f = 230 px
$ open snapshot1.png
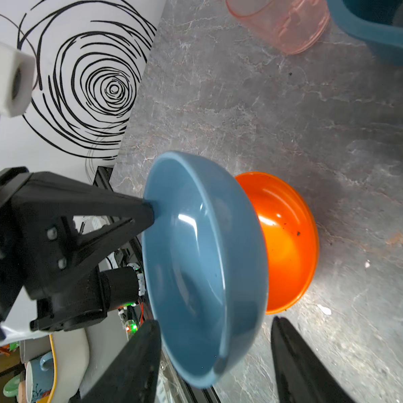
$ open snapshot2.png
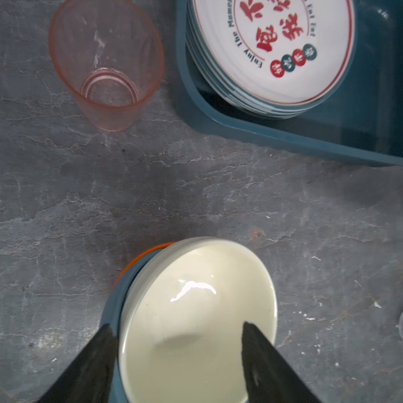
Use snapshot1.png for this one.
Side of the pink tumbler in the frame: right.
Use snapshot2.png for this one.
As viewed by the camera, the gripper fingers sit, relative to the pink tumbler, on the right.
